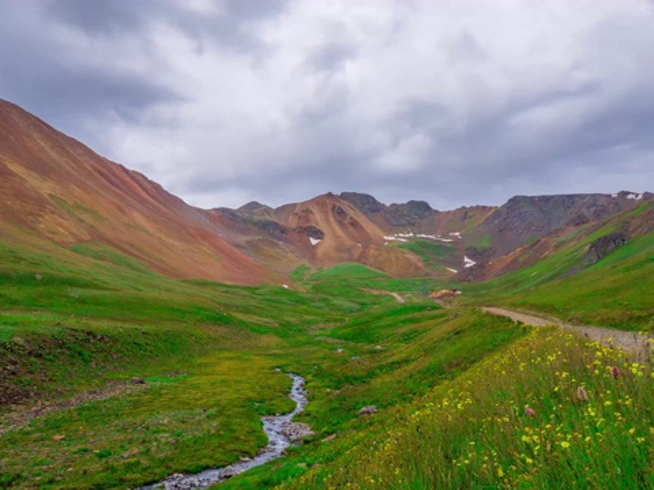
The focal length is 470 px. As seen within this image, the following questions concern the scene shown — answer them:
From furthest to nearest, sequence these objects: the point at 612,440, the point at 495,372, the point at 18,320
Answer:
the point at 18,320
the point at 495,372
the point at 612,440

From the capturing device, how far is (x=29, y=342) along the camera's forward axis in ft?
167

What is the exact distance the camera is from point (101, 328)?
6463 cm

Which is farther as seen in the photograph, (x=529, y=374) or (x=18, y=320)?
(x=18, y=320)

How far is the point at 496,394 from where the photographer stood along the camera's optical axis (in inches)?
552

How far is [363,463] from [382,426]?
32.3ft

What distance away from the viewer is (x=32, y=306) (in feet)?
238

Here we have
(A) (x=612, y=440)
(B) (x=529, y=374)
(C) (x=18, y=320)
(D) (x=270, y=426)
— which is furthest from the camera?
(C) (x=18, y=320)

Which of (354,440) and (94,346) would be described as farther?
(94,346)

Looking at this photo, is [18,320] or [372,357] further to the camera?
[372,357]

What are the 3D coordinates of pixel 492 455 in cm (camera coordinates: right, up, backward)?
(338, -429, -957)

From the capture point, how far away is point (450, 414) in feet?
47.1

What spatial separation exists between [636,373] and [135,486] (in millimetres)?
26337

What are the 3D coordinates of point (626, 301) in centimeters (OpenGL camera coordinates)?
(4070, -768, -6358)

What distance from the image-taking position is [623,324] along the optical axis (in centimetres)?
4507

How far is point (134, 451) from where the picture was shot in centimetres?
3106

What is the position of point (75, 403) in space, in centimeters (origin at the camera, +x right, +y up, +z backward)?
(-2279, -1440, -4303)

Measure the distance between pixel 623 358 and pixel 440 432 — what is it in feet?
16.6

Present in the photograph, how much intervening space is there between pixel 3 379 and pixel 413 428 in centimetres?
4317

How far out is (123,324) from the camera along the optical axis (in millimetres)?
73951

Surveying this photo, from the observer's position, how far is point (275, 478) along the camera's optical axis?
23.1 metres

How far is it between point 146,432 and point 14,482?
1014 centimetres

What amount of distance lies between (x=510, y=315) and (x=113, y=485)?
54.1 meters
